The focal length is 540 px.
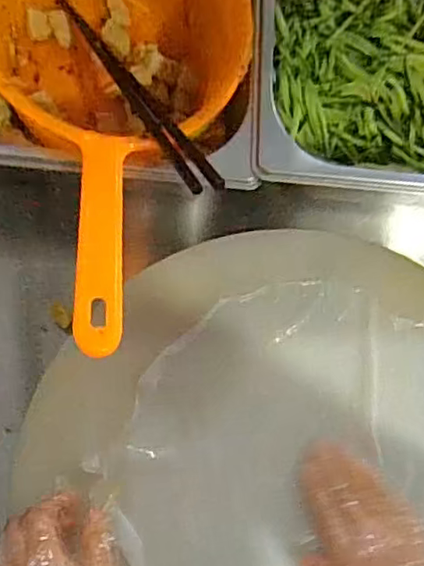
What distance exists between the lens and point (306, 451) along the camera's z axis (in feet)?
1.42

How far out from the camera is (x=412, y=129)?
0.51 m

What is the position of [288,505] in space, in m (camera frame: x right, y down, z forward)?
(0.064, 0.187, 0.424)

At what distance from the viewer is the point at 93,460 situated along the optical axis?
42.4cm

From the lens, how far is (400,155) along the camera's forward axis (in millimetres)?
484

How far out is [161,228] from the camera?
1.863ft

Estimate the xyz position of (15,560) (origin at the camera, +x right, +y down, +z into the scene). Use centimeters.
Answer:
(-14.1, 19.8, 36.4)

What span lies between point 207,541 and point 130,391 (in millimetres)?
139

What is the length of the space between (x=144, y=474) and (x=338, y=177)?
0.27 metres

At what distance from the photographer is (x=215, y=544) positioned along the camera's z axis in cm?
41.3

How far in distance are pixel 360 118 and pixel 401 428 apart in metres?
0.26

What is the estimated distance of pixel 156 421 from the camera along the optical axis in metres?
0.44

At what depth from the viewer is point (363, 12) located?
51.3cm

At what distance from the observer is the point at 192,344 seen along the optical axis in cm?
45.9

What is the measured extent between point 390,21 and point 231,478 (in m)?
0.41

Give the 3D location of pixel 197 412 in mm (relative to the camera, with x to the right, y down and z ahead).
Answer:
(-12, 111, 443)

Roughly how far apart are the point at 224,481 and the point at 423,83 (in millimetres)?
382

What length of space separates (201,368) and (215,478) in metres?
0.09
